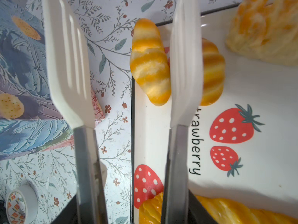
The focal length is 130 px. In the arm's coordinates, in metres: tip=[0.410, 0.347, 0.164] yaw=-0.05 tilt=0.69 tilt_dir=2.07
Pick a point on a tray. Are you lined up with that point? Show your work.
Tray: pixel (272, 87)
Where the gripper would land if lowered straight down: (165, 150)
Offset right in the image ≈ 0.143 m
Offset up in the image ≈ 0.085 m
Image right, in the arm's axes = (cos(yaw), sin(yaw)) = (cos(-0.05), sin(-0.05)) = (0.999, -0.050)
Image up, in the arm's axes = (-sin(yaw), cos(yaw)) = (0.050, 0.999)
Move = offset right × image right + offset up × image up = 0.143 × (0.999, -0.050) + 0.085 × (0.050, 0.999) = (0.147, 0.078) m
New position = tip + move = (0.410, 0.347) + (0.147, 0.078) = (0.557, 0.425) m
Length of the move = √(0.147² + 0.078²) = 0.166 m
Lined up (within 0.02 m)? 0.166 ≥ 0.02, so no
